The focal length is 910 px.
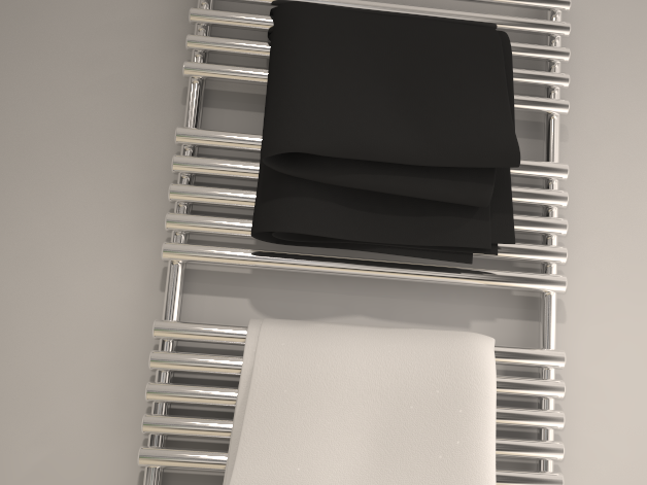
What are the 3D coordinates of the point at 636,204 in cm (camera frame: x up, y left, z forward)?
(5, -39, 114)

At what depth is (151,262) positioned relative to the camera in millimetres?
1083

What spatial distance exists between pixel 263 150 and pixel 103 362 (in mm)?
311

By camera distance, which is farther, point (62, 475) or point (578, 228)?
point (578, 228)

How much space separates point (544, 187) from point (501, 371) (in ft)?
0.76

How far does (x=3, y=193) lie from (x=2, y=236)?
52mm

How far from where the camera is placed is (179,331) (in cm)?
102

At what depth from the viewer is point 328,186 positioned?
1.02m

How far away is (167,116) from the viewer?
3.67 ft

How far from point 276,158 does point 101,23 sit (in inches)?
12.6

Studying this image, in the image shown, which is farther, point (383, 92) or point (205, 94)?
point (205, 94)

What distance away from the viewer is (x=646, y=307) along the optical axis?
3.64 ft

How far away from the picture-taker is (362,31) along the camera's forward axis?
1042mm

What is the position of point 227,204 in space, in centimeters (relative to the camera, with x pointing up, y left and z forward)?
(4, 11, 106)

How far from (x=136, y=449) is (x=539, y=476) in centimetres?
45

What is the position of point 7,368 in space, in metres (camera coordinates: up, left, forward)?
(-0.14, 0.36, 1.05)

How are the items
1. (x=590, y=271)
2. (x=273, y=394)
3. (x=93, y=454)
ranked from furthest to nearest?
(x=590, y=271) → (x=93, y=454) → (x=273, y=394)

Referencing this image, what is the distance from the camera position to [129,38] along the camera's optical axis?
1136 millimetres

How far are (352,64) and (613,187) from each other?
0.38m

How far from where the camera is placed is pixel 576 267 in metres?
1.11

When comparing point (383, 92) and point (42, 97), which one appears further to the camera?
point (42, 97)

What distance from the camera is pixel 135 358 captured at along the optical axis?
106 centimetres

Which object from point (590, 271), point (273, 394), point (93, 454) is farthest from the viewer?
point (590, 271)
